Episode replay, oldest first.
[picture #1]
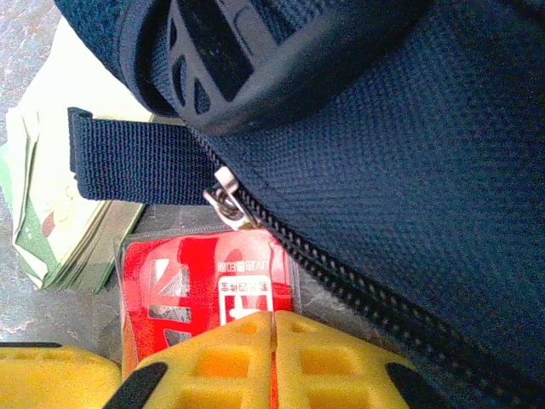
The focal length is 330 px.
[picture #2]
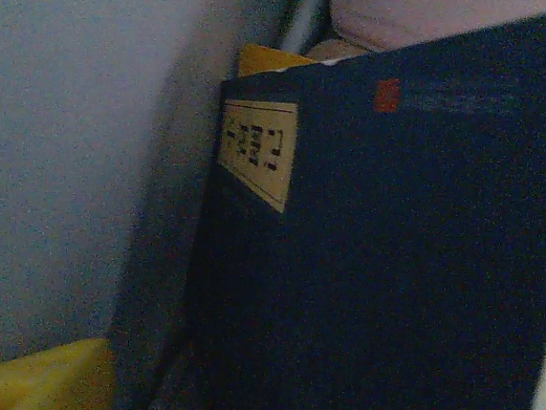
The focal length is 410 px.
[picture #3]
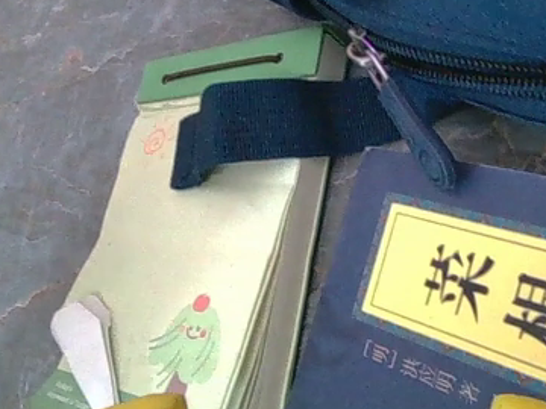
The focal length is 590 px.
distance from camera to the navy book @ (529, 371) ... 0.126m
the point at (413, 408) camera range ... 0.142m
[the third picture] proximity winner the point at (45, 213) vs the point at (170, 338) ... The point at (170, 338)
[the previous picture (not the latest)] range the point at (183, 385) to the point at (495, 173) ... 0.152m
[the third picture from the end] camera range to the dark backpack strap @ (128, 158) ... 0.096m
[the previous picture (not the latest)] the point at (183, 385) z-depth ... 0.171m
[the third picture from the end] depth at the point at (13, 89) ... 0.235m
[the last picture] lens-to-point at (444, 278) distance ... 0.145m
